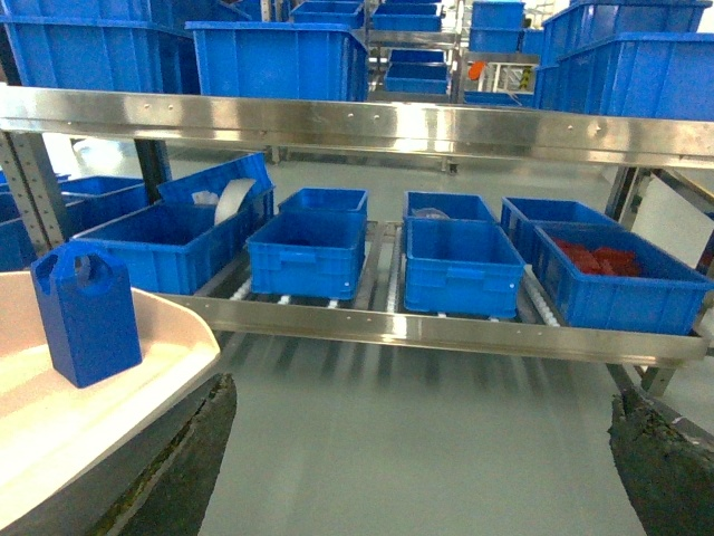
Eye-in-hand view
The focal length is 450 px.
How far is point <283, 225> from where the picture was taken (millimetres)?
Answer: 1648 mm
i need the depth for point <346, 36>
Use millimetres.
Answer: 930 mm
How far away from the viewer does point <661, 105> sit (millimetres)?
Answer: 933 mm
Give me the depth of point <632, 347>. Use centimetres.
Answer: 120.6 cm
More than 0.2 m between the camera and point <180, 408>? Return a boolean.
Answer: false
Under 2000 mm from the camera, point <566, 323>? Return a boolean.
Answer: true
